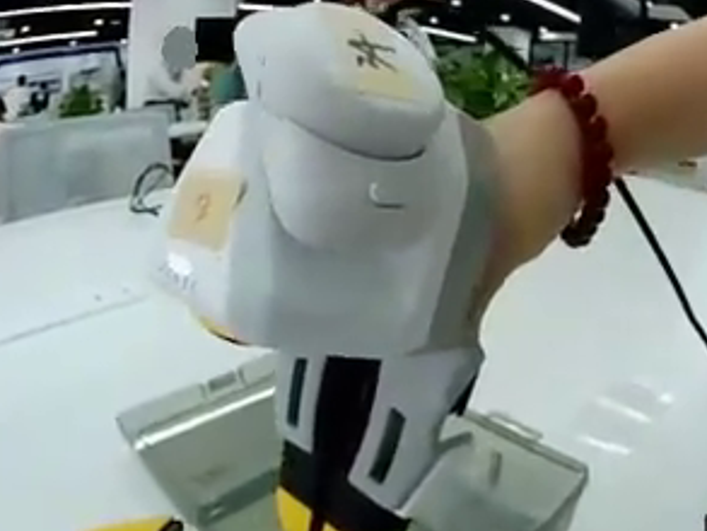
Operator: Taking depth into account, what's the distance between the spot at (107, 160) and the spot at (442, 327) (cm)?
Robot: 119.5
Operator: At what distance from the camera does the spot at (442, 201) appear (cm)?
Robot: 10.5
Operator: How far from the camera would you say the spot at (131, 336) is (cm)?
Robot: 45.4
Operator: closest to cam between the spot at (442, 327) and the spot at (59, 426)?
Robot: spot at (442, 327)
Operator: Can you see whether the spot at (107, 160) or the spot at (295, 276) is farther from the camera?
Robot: spot at (107, 160)
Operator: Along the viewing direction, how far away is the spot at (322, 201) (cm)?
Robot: 8.5
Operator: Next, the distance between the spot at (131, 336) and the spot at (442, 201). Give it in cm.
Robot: 42.7
